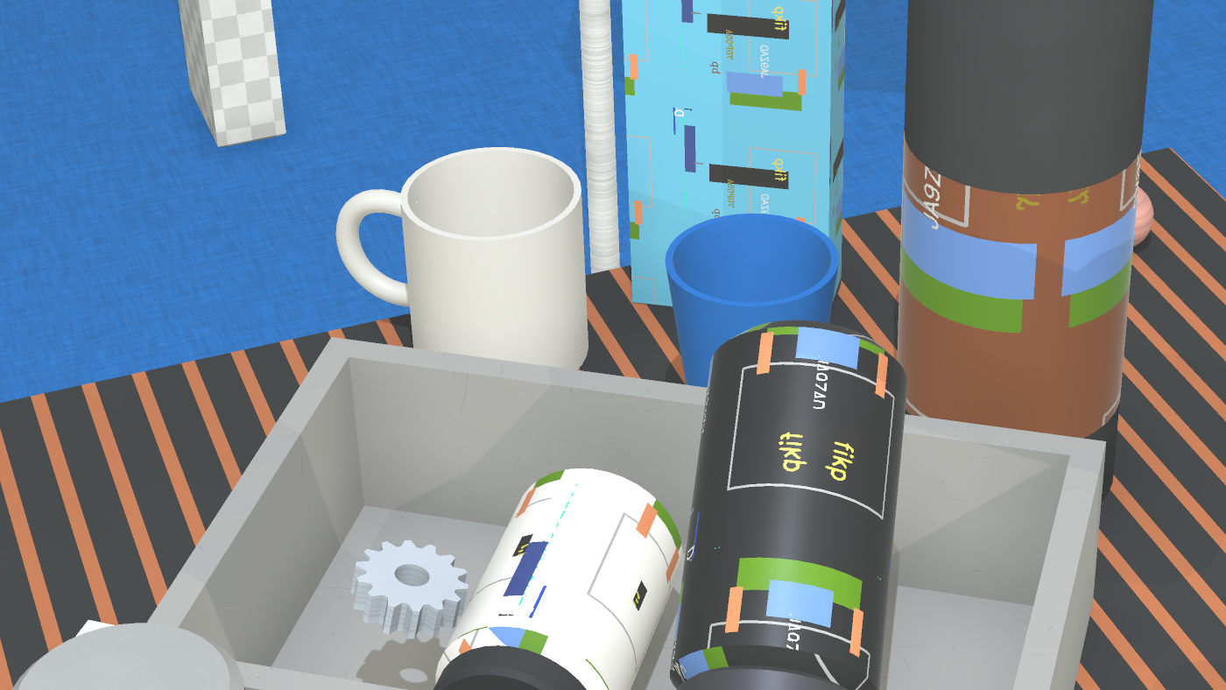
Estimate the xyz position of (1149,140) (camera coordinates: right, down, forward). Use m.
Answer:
(0.557, -0.212, 2.872)

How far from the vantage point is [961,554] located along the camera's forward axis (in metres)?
1.036

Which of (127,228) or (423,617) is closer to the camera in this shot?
(423,617)

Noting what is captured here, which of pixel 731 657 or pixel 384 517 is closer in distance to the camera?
pixel 731 657

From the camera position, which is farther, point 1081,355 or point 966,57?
point 1081,355

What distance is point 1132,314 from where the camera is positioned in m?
1.207

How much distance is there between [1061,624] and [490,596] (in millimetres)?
196

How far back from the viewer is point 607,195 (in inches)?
102.85

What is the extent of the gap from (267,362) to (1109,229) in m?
0.382

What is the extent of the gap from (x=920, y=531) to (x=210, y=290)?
1.739 metres

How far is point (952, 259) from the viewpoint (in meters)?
1.024

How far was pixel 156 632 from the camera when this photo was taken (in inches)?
34.54

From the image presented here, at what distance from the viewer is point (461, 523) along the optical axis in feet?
3.588

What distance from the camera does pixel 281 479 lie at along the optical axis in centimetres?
101.1

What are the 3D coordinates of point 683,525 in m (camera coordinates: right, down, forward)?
(0.027, 0.070, 1.065)

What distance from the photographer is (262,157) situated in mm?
2904

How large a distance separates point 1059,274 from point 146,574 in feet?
1.215

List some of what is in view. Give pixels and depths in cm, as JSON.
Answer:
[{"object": "gear", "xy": [409, 589], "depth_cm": 95.9}]
